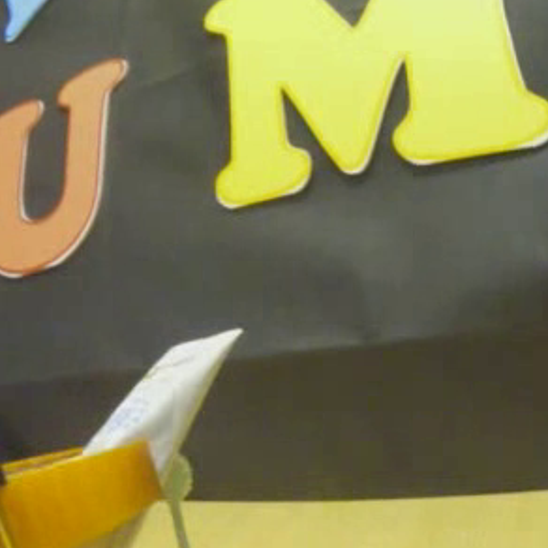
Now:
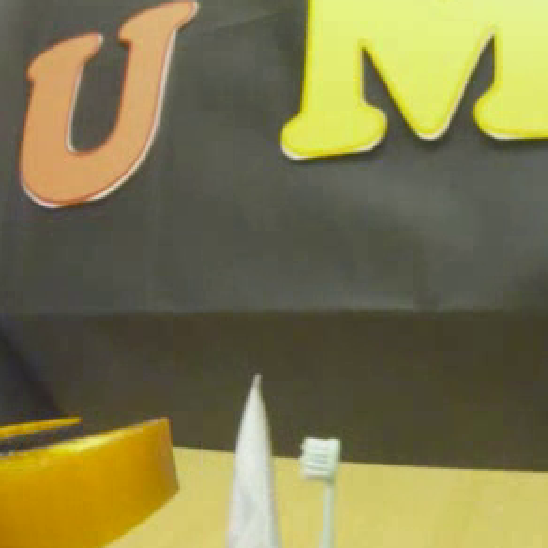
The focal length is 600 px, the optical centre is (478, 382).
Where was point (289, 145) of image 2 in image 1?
[224, 194]
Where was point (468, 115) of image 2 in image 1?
[388, 144]
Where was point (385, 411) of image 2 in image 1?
[341, 448]
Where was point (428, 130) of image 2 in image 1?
[352, 164]
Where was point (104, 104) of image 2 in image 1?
[50, 170]
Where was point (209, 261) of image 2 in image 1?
[161, 314]
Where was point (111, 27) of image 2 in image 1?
[50, 93]
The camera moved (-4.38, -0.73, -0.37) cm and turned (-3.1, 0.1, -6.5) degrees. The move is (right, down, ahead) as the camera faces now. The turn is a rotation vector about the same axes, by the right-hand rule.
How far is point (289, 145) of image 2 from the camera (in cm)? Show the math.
Match in image 1: (224, 194)
Lens distortion: too large to triangulate
Estimated depth ≈ 53.1 cm
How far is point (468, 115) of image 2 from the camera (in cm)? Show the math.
Match in image 1: (388, 144)
Lens distortion: too large to triangulate
Estimated depth ≈ 48.9 cm
